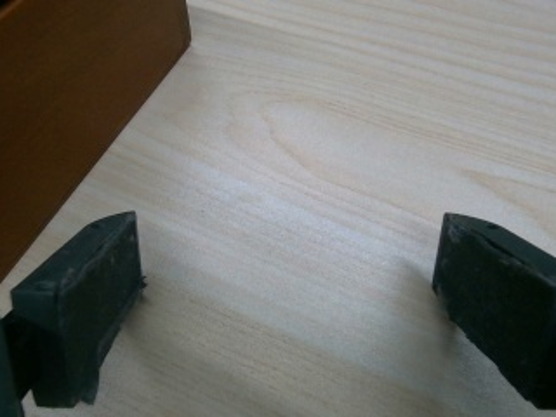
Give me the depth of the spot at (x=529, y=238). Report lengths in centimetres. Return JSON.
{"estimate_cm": 11.3}
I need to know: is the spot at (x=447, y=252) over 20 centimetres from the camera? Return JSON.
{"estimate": false}
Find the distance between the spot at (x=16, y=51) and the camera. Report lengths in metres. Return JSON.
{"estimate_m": 0.079}
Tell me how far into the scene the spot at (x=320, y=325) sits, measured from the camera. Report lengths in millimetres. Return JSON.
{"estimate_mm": 98}
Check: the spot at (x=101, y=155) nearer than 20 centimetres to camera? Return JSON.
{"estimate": true}
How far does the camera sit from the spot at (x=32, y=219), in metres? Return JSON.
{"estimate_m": 0.101}
